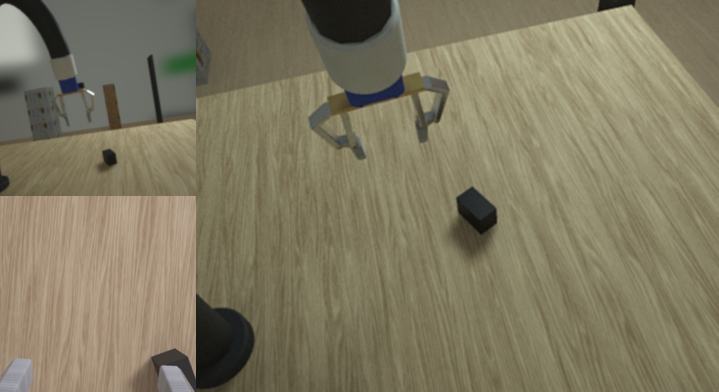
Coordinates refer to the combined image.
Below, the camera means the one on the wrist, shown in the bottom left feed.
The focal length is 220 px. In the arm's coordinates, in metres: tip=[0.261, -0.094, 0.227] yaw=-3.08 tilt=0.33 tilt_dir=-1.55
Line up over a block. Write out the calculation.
Block: pixel (178, 361)
Where the gripper would land: (95, 331)
Error right in the picture ≈ 0.079 m
Error up in the picture ≈ -0.020 m
Picture right, in the arm's axes = (cos(yaw), sin(yaw)) = (cos(-3.08), sin(-3.08)) = (-0.998, -0.062)
Picture up, in the arm's axes = (-sin(yaw), cos(yaw)) = (0.062, -0.998)
Move = error right * picture right + error up * picture up = 0.079 * (-0.998, -0.062) + (-0.020) * (0.062, -0.998) = (-0.080, 0.015) m
New position = tip + move = (0.261, -0.094) + (-0.080, 0.015) = (0.181, -0.079) m
Length of the move = sqrt((-0.080)^2 + 0.015^2) = 0.081 m
Lined up already (within 0.02 m)? 0.081 >= 0.02, so no
